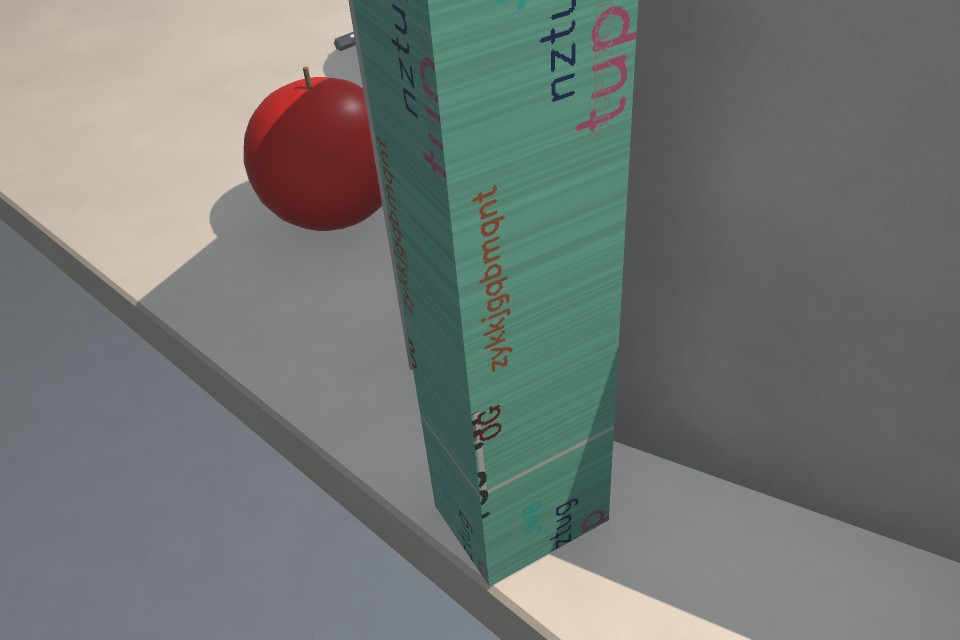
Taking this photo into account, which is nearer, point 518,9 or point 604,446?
point 518,9

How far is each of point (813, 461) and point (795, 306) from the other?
6.3 cm

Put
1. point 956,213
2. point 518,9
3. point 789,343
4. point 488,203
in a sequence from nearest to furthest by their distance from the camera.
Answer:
1. point 518,9
2. point 488,203
3. point 956,213
4. point 789,343

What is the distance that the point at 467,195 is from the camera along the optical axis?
0.603ft

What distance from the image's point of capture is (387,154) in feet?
0.674

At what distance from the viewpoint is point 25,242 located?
194.1 centimetres

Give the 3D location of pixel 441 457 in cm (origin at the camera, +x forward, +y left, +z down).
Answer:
(27.1, 1.2, 4.3)

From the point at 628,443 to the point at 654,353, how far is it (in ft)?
0.161

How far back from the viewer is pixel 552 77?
178mm

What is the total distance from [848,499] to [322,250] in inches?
10.25

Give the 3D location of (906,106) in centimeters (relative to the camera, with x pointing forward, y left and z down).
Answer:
(19.8, -9.8, -4.9)

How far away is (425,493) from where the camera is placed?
1.020 feet

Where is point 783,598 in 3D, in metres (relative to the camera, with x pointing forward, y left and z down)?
(0.271, -0.095, 0.087)

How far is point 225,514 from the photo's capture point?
1.344m

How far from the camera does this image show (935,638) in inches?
10.18

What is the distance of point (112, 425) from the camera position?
1.501 m

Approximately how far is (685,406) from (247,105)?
0.371 meters

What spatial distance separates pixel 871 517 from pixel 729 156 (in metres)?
0.136

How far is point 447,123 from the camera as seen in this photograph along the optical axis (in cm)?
17.1

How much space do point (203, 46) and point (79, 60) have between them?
0.286 ft

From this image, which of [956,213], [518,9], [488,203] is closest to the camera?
[518,9]

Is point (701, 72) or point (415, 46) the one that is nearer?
point (415, 46)

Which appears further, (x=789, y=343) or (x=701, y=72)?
(x=789, y=343)
